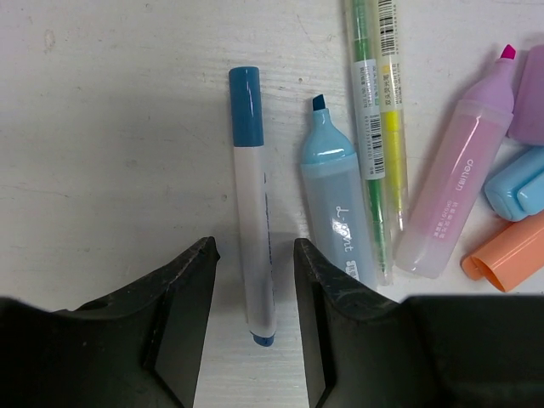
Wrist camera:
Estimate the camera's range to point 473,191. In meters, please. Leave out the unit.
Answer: 0.144
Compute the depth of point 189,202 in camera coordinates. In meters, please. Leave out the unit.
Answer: 0.145
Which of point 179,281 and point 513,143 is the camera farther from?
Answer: point 513,143
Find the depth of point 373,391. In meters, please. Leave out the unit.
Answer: 0.042
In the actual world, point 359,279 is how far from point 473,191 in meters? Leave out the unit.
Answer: 0.062
